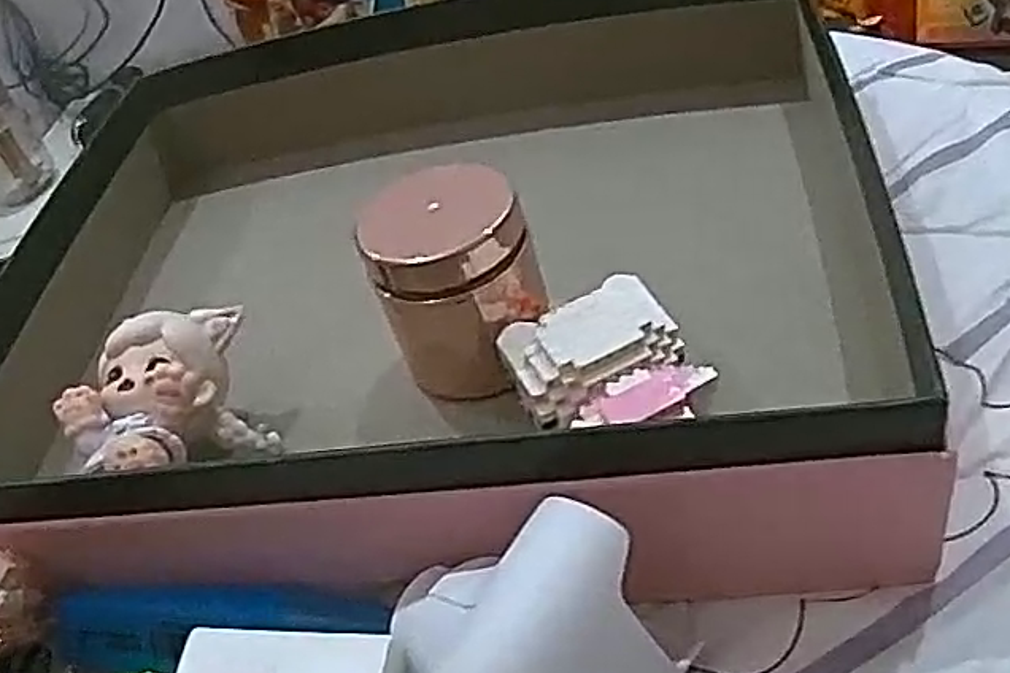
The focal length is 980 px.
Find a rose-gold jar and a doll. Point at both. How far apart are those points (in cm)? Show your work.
Rose-gold jar: at (445, 238), depth ≈ 24.9 cm
Doll: at (164, 367), depth ≈ 25.6 cm
Offset across the image ≈ 8.4 cm
Depth offset = 25.6 - 24.9 = 0.7 cm
Total distance = √(offset across the image² + depth offset²) = √(8.4² + 0.7²) = 8.4 cm
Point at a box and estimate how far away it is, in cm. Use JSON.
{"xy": [675, 130], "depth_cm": 35.1}
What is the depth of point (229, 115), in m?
0.394
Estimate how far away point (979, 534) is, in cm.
21.7
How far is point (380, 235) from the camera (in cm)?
25.6
